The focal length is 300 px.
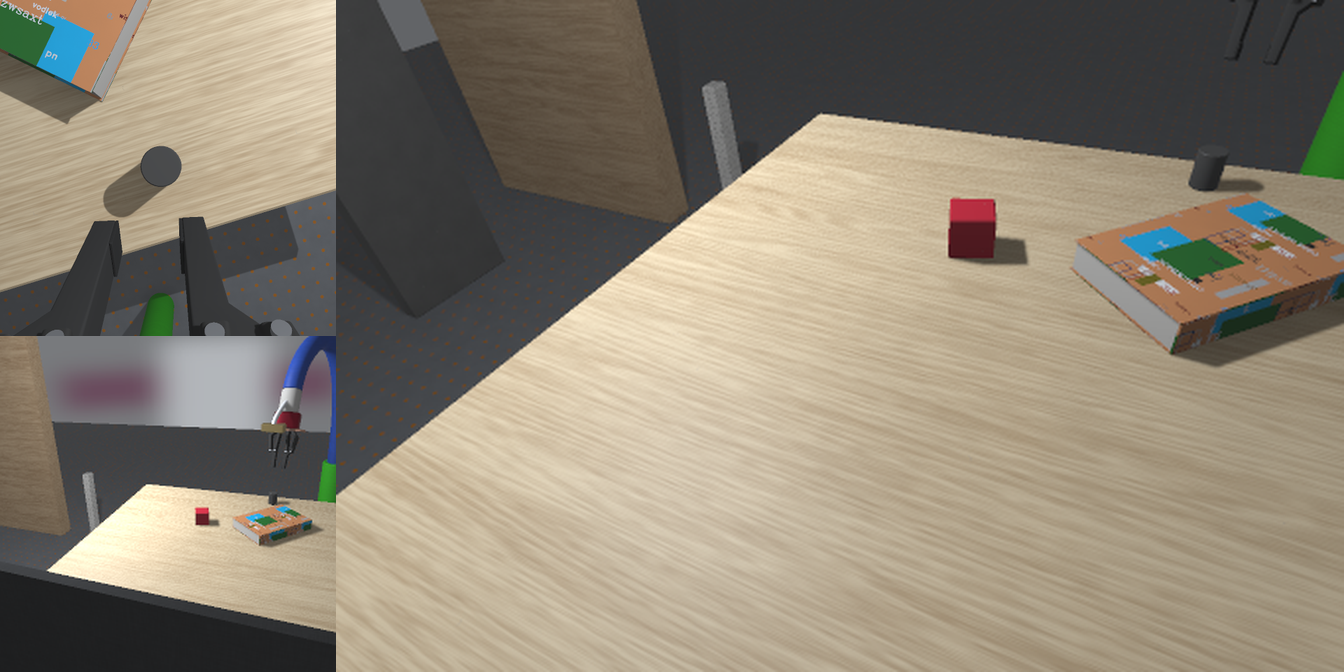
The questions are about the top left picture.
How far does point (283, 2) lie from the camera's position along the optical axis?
8.97 inches

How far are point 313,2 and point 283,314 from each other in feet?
3.305

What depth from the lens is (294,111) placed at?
0.749 ft

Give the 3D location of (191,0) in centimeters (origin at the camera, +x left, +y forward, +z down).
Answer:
(-1.9, 23.1, -13.2)

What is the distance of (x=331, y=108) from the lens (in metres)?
0.227

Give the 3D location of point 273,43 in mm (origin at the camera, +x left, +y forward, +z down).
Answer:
(-82, 228, -97)

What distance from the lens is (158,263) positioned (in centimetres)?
99.5

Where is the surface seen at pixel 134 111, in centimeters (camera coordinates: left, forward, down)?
(2.6, 23.5, -4.5)

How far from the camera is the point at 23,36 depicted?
0.209m

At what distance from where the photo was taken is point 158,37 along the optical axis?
0.233 m

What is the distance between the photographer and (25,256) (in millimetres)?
241

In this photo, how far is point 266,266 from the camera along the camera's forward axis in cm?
97.7

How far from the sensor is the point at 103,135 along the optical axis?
0.236 meters
